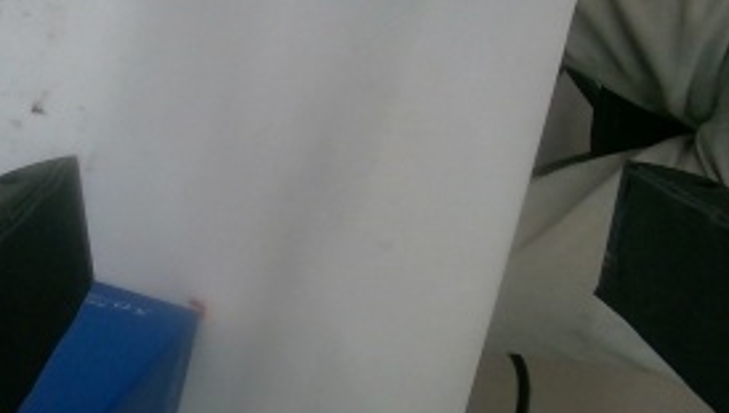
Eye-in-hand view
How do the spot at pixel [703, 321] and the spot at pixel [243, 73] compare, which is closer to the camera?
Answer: the spot at pixel [703, 321]
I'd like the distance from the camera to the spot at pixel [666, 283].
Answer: 3.5 inches
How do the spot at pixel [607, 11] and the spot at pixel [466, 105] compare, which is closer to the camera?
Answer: the spot at pixel [466, 105]
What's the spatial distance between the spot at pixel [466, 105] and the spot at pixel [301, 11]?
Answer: 3.8 inches
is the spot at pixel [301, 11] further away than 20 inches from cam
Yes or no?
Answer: no
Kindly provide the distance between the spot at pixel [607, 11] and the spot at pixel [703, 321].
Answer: 17.5 inches
